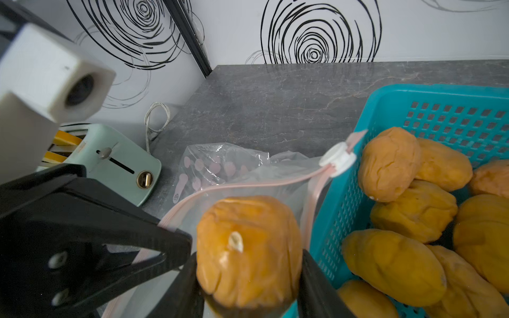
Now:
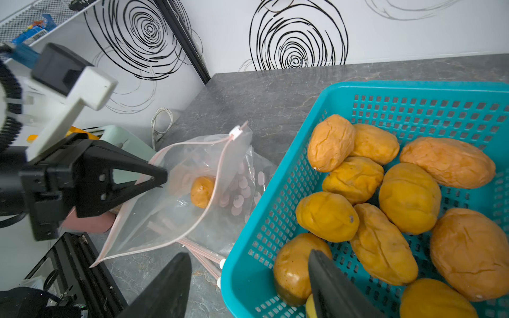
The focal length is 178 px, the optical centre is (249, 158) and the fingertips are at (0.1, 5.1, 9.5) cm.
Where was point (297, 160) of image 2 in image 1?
[347, 186]
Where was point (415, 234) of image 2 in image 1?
out of view
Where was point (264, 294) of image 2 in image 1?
out of view
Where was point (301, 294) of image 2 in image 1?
out of view
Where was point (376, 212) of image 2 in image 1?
[463, 265]
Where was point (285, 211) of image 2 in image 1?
[331, 253]
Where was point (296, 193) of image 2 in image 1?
[342, 227]
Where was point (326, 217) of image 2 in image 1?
[407, 277]
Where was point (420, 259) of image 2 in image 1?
out of view
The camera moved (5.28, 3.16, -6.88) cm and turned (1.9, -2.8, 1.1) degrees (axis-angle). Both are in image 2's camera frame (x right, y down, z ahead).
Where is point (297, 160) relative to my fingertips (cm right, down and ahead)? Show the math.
In image 1: (347, 186)
Lens distortion: small
Corrected for the turn = (347, 186) rotated by (-1.9, 2.8, -1.1) degrees = (360, 191)
Shift in x = 360 - 297 = 63 px
Pixels from centre = 360 - 249 = 111 px
Depth = (focal length × move right - pixels from centre × move ahead) / shift = (178 × 5.28 - 111 × (-6.88)) / 63 = (939.84 - (-763.68)) / 63 = 1703.52 / 63 = 27.0 cm
Right of the camera = (x - centre x) × depth / focal length = (297 - 249) × 27.0 / 178 = 7.3 cm
Down from the camera = (y - centre y) × depth / focal length = (160 - 158) × 27.0 / 178 = 0.3 cm
From the fingertips = (right, down, depth) - fingertips = (7.3, 0.3, 27.0) - (0.1, 5.1, 9.5) = (7.2, -4.8, 17.5) cm
Between the fingers? no
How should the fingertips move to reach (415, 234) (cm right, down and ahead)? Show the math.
In image 1: out of view, so can't triangulate
Estimated depth ≈ 21.2 cm
Right of the camera ≈ 19.8 cm
Down from the camera ≈ 8.5 cm
From the fingertips = (right, down, depth) - fingertips = (19.8, 8.5, 21.2) - (0.1, 5.1, 9.5) = (19.7, 3.4, 11.7) cm
Between the fingers? no
